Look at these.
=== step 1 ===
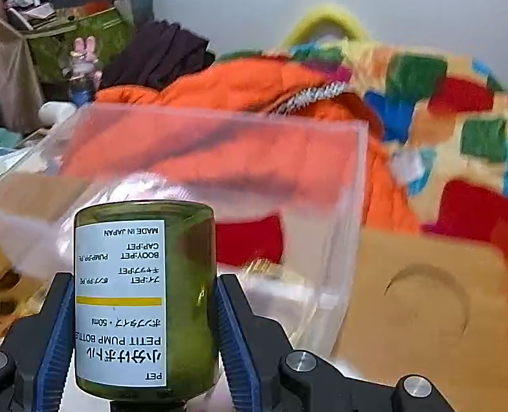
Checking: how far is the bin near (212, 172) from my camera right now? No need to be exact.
Roughly 35 cm from the viewpoint.
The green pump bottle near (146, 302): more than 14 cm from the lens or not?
No
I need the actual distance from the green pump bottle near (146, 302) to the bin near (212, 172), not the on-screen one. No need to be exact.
roughly 27 cm
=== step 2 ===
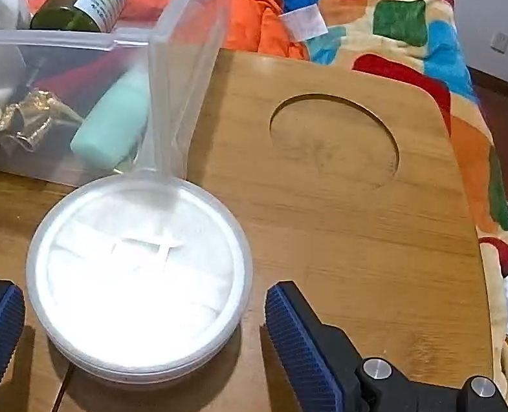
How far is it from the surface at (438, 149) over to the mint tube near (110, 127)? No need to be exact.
Straight line: 17 cm.
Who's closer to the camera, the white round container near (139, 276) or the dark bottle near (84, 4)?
The white round container is nearer the lens.
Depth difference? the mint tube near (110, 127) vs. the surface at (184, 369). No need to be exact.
By about 2 cm.
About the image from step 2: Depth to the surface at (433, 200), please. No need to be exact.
It's 18 cm away.
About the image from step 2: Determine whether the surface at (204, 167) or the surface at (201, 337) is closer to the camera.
The surface at (201, 337), by the look of it.
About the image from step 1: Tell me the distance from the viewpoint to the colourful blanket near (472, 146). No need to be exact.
Somewhere near 64 cm.
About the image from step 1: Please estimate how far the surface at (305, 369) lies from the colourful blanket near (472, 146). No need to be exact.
About 70 cm apart.
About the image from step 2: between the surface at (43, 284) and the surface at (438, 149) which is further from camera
the surface at (438, 149)
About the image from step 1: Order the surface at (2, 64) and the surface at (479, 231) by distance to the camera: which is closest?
The surface at (479, 231).
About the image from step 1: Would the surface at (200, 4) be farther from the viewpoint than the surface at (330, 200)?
Yes
